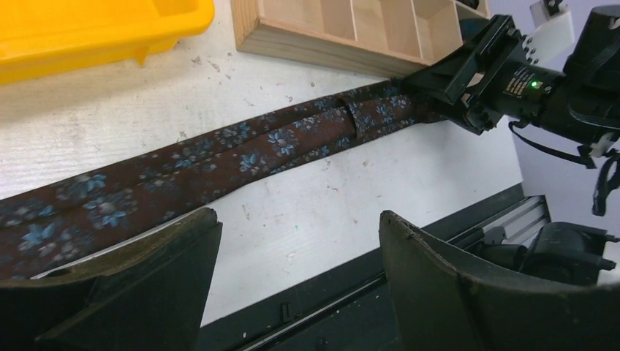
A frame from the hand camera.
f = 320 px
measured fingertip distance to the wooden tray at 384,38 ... 0.358 m
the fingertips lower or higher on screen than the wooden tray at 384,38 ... lower
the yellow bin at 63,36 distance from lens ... 0.167 m
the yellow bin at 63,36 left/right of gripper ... left
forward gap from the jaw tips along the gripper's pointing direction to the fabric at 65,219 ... 0.024 m
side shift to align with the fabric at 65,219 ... left 0.152 m
